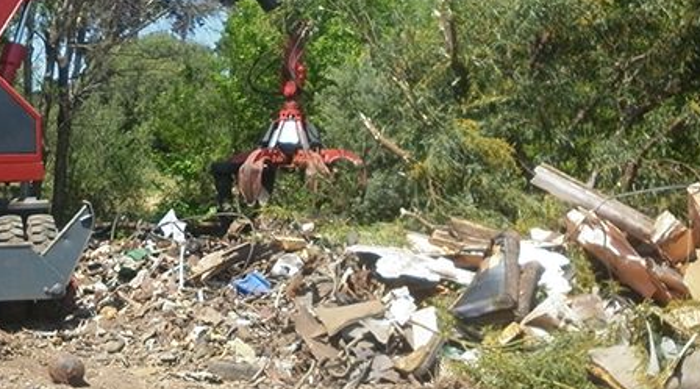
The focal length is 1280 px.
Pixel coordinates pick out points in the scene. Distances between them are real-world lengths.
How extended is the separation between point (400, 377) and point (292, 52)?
6.50 meters

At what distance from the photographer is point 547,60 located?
14.0 metres

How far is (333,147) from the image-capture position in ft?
50.8

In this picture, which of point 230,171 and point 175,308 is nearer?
point 175,308

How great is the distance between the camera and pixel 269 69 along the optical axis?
69.4 feet

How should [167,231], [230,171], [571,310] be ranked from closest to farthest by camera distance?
[571,310] → [167,231] → [230,171]

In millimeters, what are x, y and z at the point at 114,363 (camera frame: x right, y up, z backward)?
(-1932, -1389, -10432)

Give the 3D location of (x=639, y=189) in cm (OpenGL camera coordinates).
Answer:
(292, 5, -1325)

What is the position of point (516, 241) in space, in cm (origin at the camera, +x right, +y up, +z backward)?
(131, -37, -1028)

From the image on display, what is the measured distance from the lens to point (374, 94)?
14280mm

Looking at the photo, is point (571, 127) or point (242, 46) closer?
point (571, 127)

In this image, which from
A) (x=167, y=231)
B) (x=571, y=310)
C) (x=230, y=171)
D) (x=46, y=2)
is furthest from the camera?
(x=46, y=2)

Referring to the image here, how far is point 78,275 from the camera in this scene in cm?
1244

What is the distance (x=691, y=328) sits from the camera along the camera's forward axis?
9267 mm

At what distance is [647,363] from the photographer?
29.3 feet

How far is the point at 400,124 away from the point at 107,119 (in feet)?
29.1

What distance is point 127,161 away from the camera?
21.5 metres

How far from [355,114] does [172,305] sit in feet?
13.8

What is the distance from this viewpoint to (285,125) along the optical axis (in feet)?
49.9

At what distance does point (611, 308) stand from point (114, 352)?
4053 millimetres

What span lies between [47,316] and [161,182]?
11.8m

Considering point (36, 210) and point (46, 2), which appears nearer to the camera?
point (36, 210)

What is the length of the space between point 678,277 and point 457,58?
472cm
